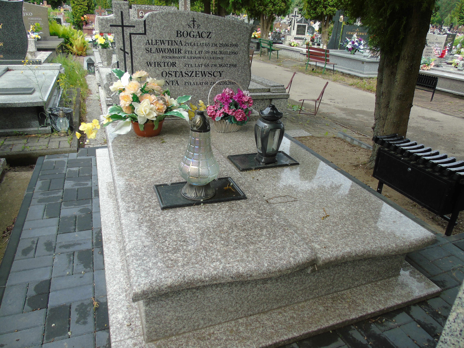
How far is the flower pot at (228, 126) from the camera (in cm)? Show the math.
Opposite edges: (214, 127), (242, 125)
Physical span: about 25.7 cm
Span in the image = sqrt((242 - 214)^2 + (127 - 125)^2) = 28 px
Focal length: about 330 px
Depth = focal length * physical span / span in the image = 330 * 25.7 / 28 = 302.9 cm
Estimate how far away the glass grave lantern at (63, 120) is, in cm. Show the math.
Opposite edges: (61, 108), (63, 136)
Physical span: about 29.3 cm
Span in the image = sqrt((63 - 61)^2 + (136 - 108)^2) = 28 px
Depth = focal length * physical span / span in the image = 330 * 29.3 / 28 = 345.3 cm
